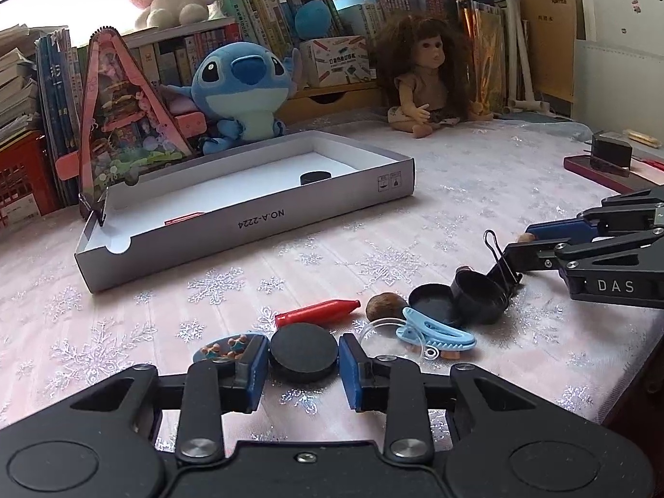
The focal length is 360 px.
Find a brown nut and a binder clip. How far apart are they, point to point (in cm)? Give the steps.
Brown nut: pixel (383, 306), depth ≈ 17.8 cm
Binder clip: pixel (499, 263), depth ≈ 19.6 cm
Difference across the image ≈ 8.2 cm
Depth difference = 19.6 - 17.8 = 1.8 cm
Straight-line distance = sqrt(difference across the image^2 + depth difference^2) = sqrt(8.2^2 + 1.8^2) = 8.4 cm
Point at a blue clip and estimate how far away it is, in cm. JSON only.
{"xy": [439, 333], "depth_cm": 15.8}
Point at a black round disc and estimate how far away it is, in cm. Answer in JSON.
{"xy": [303, 354], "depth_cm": 15.6}
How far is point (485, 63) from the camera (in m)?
0.68
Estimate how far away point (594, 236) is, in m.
0.18
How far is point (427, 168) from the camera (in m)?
0.40
